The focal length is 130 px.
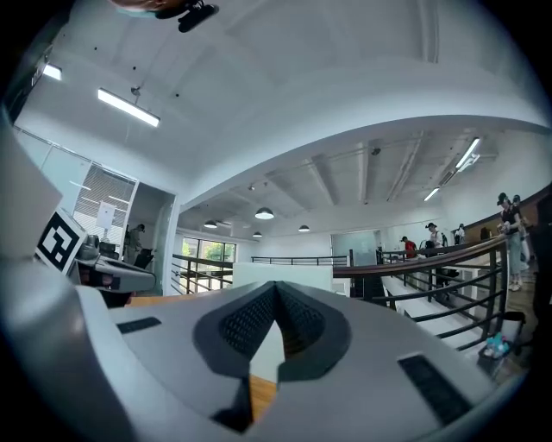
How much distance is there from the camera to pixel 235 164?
1825mm

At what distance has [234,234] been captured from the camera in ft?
19.560

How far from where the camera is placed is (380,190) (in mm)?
4573

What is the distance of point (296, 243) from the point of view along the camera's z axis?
7.054 metres

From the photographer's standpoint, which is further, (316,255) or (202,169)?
(316,255)

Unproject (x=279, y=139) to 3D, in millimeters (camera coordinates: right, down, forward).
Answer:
(31, -962, 1449)

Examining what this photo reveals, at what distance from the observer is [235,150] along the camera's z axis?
195.1 cm

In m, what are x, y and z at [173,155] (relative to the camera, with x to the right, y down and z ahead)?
(-2.511, -1.517, 2.502)

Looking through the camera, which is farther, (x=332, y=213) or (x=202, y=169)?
(x=332, y=213)

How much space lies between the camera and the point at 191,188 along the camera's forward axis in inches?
103.56

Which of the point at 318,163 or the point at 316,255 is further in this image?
the point at 316,255

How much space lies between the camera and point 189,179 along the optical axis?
283.9cm

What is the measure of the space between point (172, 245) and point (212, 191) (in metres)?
1.573

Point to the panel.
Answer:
(285,274)

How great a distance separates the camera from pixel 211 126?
2347 mm

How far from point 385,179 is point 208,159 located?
5676 mm

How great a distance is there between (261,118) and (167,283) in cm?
364.3

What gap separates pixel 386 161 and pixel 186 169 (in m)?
5.688
